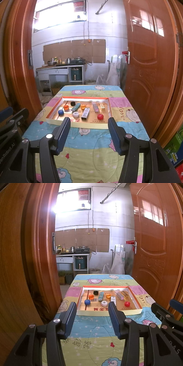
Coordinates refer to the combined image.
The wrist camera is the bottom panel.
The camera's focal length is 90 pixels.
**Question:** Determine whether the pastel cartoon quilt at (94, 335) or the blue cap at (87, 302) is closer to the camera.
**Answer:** the pastel cartoon quilt

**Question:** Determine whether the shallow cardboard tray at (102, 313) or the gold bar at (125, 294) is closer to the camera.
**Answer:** the shallow cardboard tray

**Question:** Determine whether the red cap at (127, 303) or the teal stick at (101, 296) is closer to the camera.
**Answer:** the red cap

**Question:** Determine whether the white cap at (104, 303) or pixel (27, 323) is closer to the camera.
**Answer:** pixel (27, 323)

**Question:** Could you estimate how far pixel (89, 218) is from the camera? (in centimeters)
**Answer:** 198.5 cm

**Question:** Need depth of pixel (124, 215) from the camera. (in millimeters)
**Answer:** 1900 mm

